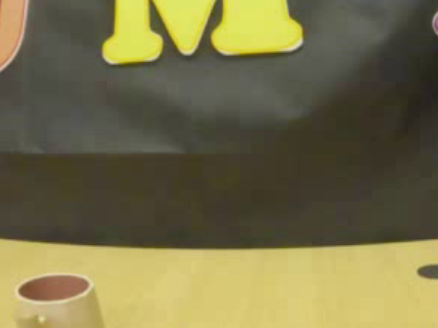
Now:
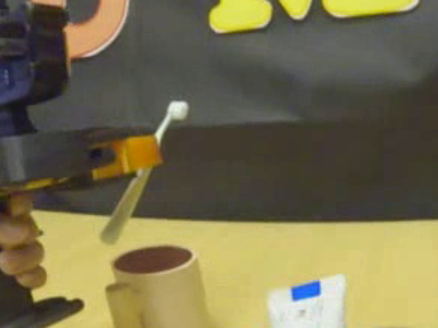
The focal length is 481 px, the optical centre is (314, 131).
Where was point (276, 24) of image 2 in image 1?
[165, 58]
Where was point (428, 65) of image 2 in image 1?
[307, 103]
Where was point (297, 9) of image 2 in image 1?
[186, 45]
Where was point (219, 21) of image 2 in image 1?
[111, 52]
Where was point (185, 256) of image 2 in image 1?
[83, 285]
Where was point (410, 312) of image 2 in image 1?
out of view
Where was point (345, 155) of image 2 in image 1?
[226, 186]
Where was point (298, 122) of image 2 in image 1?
[182, 154]
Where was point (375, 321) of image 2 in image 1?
out of view
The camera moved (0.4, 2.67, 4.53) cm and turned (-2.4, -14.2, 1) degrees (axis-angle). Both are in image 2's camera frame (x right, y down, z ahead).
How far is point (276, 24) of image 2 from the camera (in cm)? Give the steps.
Match in image 1: (165, 58)
Lens distortion: too large to triangulate
Depth ~ 77.2 cm
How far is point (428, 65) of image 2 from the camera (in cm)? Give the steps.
Match in image 1: (307, 103)
Lens distortion: too large to triangulate
Depth ~ 69.8 cm
